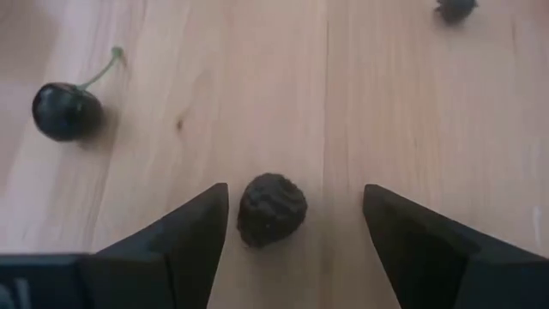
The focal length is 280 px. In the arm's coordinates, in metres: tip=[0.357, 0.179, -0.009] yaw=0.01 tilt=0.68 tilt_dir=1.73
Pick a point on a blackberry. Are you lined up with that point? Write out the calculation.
Blackberry: pixel (271, 209)
Spot straight below the gripper: (300, 200)
Offset right in the picture ≈ -0.010 m
Offset up in the picture ≈ -0.005 m
Picture right, in the arm's axes = (cos(yaw), sin(yaw)) = (cos(0.01), sin(0.01)) = (1.000, 0.010)
Picture up, in the arm's axes = (-sin(yaw), cos(yaw)) = (-0.010, 1.000)
Move = offset right * picture right + offset up * picture up = -0.010 * (1.000, 0.010) + (-0.005) * (-0.010, 1.000) = (-0.010, -0.005) m
Target = tip + move = (0.357, 0.179) + (-0.010, -0.005) = (0.347, 0.174) m
Length of the move = sqrt((-0.010)^2 + (-0.005)^2) = 0.011 m
Lined up (within 0.02 m)? 0.011 < 0.02, so yes
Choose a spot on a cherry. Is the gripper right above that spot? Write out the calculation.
Cherry: pixel (65, 110)
Spot straight below the gripper: (300, 200)
Offset right in the picture ≈ -0.092 m
Offset up in the picture ≈ 0.033 m
Picture right, in the arm's axes = (cos(yaw), sin(yaw)) = (cos(0.01), sin(0.01)) = (1.000, 0.010)
Picture up, in the arm's axes = (-sin(yaw), cos(yaw)) = (-0.010, 1.000)
Move = offset right * picture right + offset up * picture up = -0.092 * (1.000, 0.010) + 0.033 * (-0.010, 1.000) = (-0.092, 0.032) m
Target = tip + move = (0.357, 0.179) + (-0.092, 0.032) = (0.265, 0.211) m
Length of the move = sqrt((-0.092)^2 + 0.032^2) = 0.097 m
Lined up (within 0.02 m)? 0.097 >= 0.02, so no
